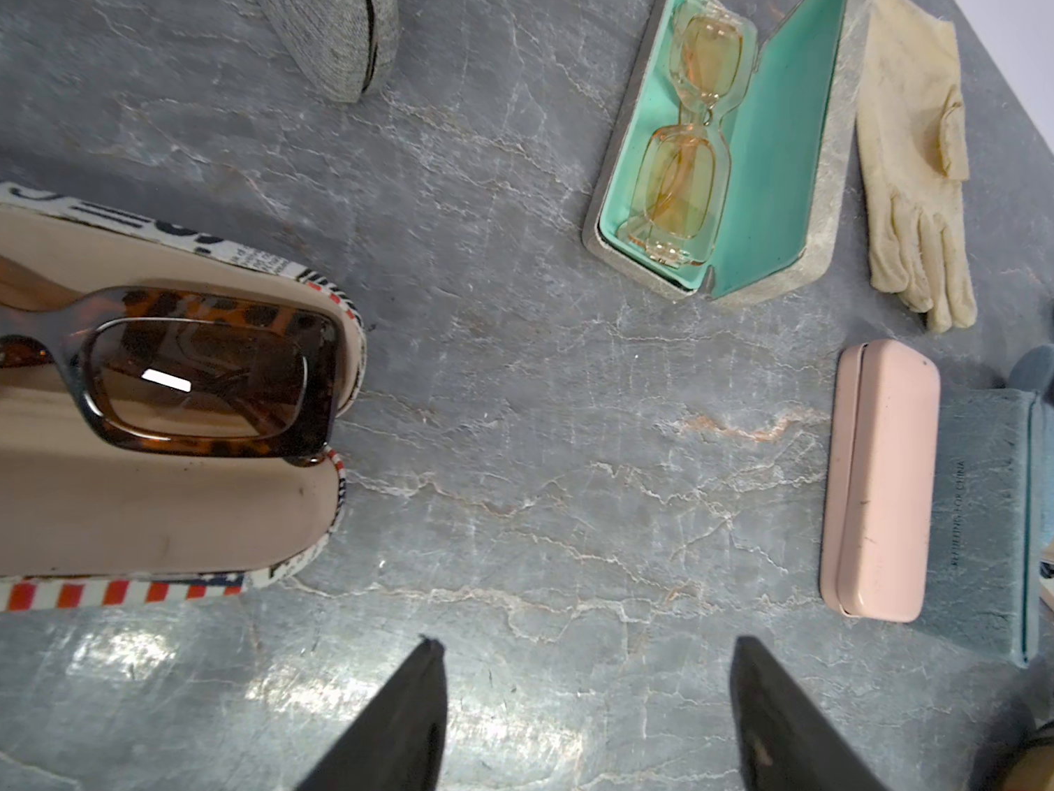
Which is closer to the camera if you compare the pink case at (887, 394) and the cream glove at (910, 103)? The pink case
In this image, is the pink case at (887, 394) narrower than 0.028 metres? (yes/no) No
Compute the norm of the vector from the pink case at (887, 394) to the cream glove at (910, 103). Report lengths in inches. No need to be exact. 10 inches
